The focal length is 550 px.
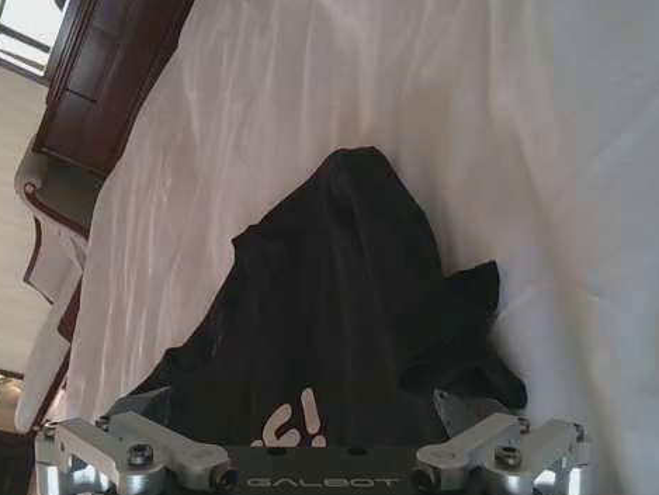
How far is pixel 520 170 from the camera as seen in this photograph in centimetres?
30.1

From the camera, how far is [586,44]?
291mm

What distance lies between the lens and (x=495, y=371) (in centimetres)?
26.5

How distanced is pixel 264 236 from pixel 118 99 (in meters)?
2.67

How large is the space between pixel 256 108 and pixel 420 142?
337mm

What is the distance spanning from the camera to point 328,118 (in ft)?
1.72

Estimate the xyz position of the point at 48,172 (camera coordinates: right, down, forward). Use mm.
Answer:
(-1545, -416, 2911)

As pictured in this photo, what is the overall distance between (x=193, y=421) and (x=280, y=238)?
0.20m

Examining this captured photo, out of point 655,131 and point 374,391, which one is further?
point 374,391

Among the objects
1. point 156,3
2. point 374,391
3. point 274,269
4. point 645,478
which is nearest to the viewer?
point 645,478

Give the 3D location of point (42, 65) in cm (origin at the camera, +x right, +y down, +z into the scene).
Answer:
(-164.0, -104.6, 304.5)

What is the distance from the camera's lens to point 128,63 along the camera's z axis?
278.2 cm

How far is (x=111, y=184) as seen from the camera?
148.5 cm

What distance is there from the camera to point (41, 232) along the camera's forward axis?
3483 mm

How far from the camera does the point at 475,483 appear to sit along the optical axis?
125mm

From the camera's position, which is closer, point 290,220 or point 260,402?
point 260,402

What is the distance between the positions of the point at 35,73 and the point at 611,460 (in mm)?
3501

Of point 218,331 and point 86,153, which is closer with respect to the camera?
point 218,331

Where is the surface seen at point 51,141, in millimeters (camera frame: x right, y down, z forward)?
(-1501, -576, 2864)

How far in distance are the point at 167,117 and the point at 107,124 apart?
6.628 ft

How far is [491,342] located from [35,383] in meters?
3.81

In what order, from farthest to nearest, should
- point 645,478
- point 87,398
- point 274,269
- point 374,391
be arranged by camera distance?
point 87,398
point 274,269
point 374,391
point 645,478

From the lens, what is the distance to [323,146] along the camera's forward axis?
512 mm
